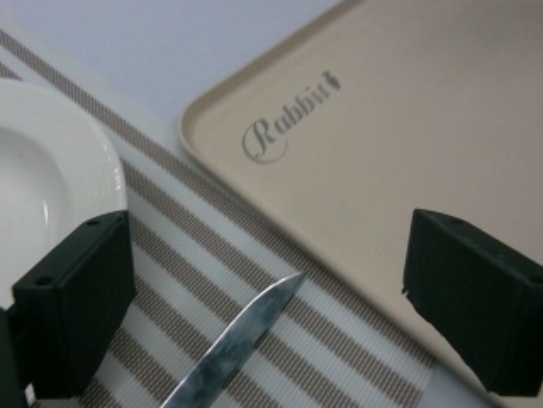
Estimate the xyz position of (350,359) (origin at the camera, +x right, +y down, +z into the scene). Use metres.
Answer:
(0.037, 0.073, 0.176)

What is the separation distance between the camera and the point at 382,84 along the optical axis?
28.1 cm

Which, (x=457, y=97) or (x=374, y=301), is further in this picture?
(x=457, y=97)

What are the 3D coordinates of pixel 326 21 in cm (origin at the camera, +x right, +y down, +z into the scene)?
(4.6, -15.3, 31.2)

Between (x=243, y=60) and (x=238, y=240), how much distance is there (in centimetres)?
16.0

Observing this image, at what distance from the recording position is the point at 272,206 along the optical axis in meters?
0.21

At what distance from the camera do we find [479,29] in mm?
330

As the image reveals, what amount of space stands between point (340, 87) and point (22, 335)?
25.7cm

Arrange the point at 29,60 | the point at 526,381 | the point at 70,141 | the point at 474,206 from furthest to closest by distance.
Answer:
the point at 29,60 → the point at 474,206 → the point at 70,141 → the point at 526,381

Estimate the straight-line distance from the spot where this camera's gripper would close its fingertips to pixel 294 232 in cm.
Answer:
9.1

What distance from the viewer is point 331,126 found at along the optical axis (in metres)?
0.25

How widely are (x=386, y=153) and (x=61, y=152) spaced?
19.6 cm

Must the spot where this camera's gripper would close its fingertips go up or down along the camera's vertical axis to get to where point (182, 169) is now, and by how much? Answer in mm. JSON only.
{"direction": "up", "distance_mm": 29}

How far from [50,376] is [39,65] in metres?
0.28

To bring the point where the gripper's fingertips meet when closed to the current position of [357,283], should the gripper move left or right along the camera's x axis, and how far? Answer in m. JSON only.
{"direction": "right", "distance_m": 0.043}

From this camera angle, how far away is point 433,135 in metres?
0.26

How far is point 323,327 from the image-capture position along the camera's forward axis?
0.18 metres

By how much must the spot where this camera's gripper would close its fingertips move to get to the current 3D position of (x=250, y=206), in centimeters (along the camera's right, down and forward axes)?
(-1.3, -0.6, 9.8)

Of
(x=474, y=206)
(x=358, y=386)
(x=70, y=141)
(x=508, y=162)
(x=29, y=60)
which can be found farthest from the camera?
(x=29, y=60)

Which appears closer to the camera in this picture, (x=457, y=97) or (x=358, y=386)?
(x=358, y=386)

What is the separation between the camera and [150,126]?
244 millimetres

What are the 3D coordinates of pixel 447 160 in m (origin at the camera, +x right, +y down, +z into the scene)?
(0.112, -0.028, 0.246)

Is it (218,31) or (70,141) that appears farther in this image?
(218,31)

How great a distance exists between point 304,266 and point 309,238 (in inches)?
0.64

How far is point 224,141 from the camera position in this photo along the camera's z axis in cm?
23.8

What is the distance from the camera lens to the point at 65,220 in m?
0.18

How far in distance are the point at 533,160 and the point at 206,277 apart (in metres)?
0.22
